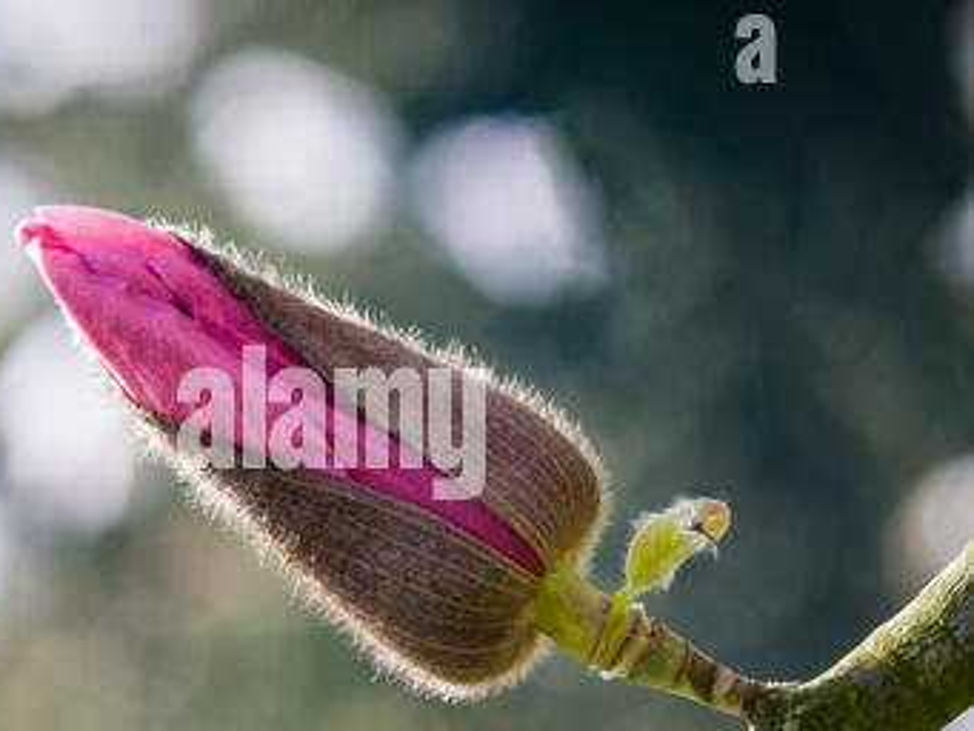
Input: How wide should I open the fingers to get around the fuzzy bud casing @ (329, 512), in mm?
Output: Roughly 27 mm.
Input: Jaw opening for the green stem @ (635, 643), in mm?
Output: Roughly 7 mm.
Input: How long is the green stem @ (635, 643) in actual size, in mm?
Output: Roughly 26 mm.
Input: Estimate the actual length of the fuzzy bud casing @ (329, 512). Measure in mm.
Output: Roughly 69 mm.
